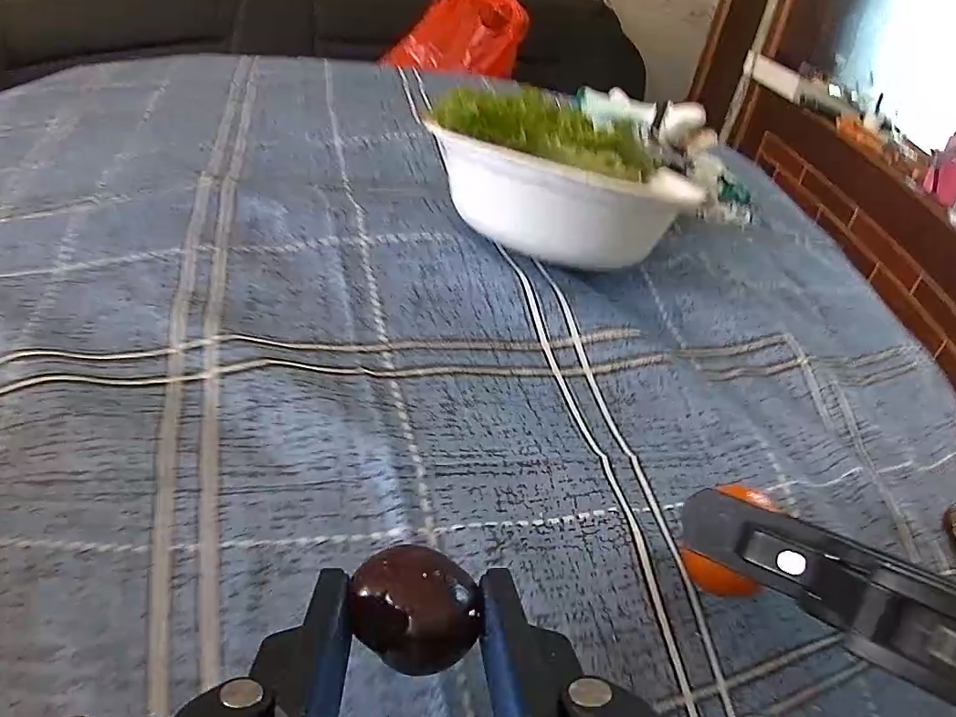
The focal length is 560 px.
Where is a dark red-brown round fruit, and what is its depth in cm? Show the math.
Pixel: (414, 621)
Opposite edges: (364, 562), (465, 653)
Size in the image = sqrt((465 - 364)^2 + (653 - 562)^2) = 136 px
Actual size ≈ 2.9 cm
Distance = focal length * actual size / size in the image = 560 * 2.9 / 136 = 11.9 cm
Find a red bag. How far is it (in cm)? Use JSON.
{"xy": [465, 30], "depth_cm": 79.1}
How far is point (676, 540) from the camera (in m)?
0.18
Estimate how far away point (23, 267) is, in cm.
22.4
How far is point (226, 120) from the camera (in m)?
0.37
